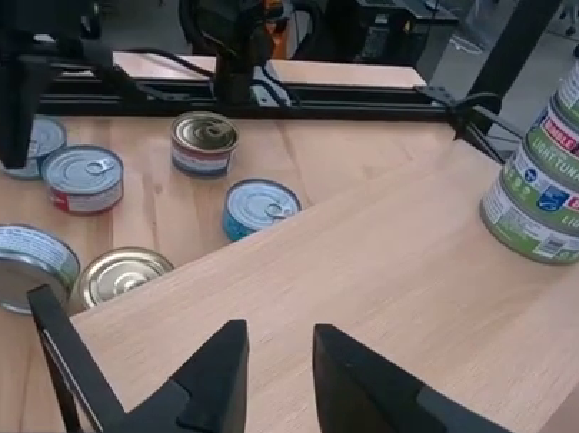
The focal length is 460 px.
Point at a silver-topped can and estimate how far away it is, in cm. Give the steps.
Position in the image: (85, 169)
Edge pixels: (45, 180), (122, 180)
Size in the image = 122 - 45 = 77 px
True size ≈ 7.9 cm
Depth = focal length · true size / size in the image = 460 · 7.9 / 77 = 47.2 cm
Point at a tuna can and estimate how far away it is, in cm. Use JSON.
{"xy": [20, 259], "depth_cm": 35.8}
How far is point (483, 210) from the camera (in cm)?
35.9
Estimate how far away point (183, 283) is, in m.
0.278
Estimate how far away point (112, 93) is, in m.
0.633
